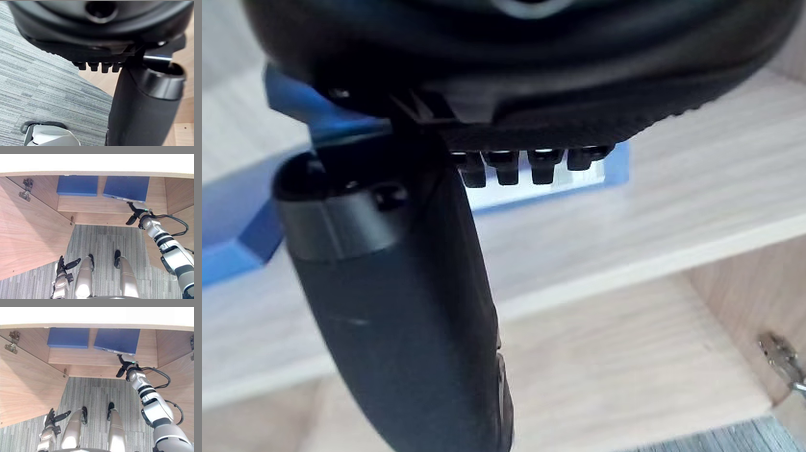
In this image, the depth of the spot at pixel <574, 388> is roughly 394mm.
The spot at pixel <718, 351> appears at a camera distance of 374mm.
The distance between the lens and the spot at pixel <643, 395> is 372mm.
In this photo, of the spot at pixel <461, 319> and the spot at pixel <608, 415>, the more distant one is the spot at pixel <608, 415>.
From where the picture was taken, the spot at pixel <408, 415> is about 64mm away.
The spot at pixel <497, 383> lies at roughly 82mm from the camera.
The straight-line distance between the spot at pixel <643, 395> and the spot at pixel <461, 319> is 416mm.
